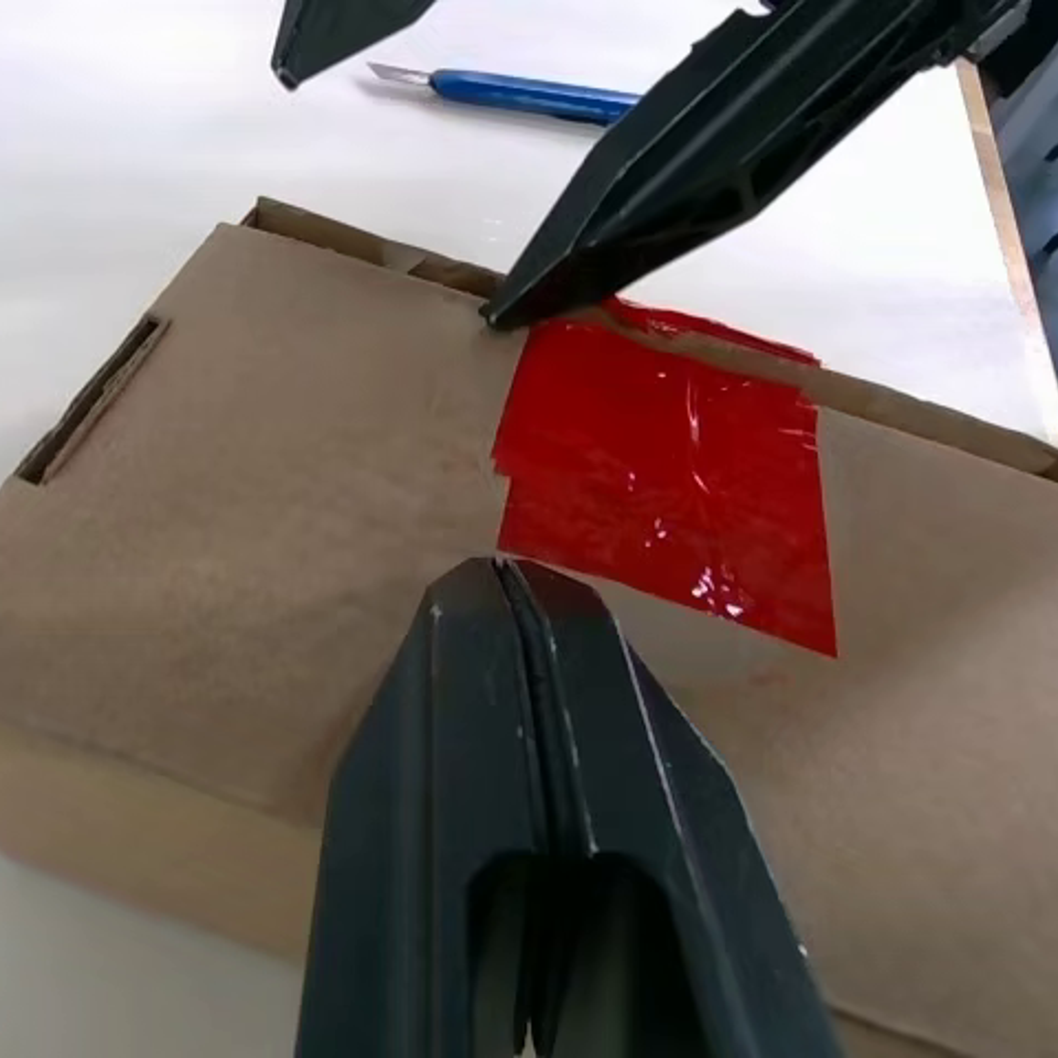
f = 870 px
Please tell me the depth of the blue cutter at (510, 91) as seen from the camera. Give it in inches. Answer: 11.3 in.
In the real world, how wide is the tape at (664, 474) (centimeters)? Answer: 4.7 cm.
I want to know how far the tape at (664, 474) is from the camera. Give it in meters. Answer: 0.121 m.
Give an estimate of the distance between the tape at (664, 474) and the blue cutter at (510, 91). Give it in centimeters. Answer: 21.9 cm.
